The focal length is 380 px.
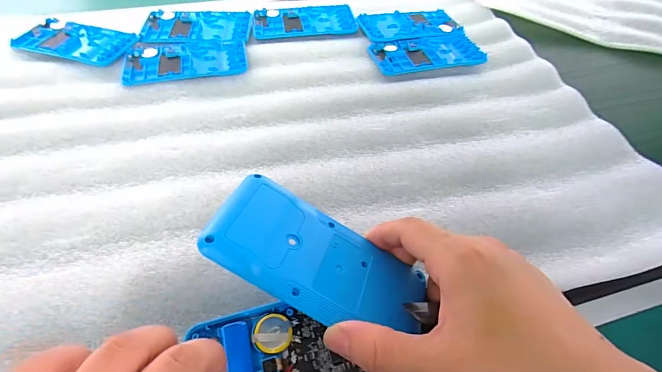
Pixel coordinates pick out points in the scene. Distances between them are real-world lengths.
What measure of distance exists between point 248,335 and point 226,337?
11 millimetres

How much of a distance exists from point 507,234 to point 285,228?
6.56 inches

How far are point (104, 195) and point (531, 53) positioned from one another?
436 mm

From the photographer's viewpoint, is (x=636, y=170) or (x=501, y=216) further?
(x=636, y=170)

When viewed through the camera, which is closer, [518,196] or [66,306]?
[66,306]

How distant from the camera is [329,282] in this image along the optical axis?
0.636ft

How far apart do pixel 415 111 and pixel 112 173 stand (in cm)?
26.2

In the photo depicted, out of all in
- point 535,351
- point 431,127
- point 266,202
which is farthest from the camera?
point 431,127

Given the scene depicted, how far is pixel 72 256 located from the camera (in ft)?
0.813

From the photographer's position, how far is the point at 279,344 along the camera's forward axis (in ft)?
0.662

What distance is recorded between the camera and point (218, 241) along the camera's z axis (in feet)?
0.584

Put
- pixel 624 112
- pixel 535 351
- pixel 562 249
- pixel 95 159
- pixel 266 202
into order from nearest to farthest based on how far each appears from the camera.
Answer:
1. pixel 535 351
2. pixel 266 202
3. pixel 562 249
4. pixel 95 159
5. pixel 624 112

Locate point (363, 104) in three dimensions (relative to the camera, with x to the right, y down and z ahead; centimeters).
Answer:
(3.1, -7.7, 36.1)

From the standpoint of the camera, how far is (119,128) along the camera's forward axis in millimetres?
326

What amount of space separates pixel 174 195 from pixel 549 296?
241 mm

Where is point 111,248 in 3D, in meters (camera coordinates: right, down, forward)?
(-0.144, 0.041, 0.252)

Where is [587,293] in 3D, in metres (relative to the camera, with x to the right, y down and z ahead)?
(0.169, 0.071, 0.252)

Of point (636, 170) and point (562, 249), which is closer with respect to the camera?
point (562, 249)

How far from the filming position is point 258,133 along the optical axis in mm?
326

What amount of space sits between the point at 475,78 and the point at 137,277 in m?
0.353

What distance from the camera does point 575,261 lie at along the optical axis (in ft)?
0.861

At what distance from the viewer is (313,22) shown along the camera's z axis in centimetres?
44.2

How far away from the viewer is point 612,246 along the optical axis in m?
0.270
